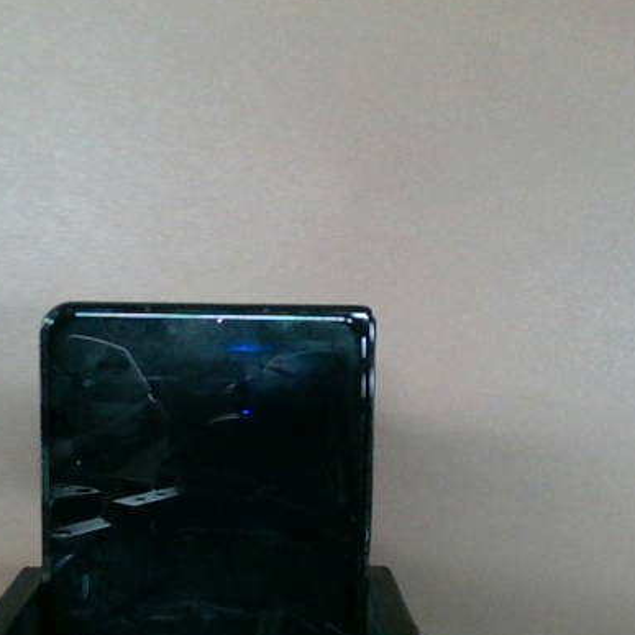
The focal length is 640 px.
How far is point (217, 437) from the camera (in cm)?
12.7
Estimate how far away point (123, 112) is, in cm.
19.7
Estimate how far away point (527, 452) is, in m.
0.22
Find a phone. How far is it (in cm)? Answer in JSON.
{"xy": [209, 427], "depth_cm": 12.7}
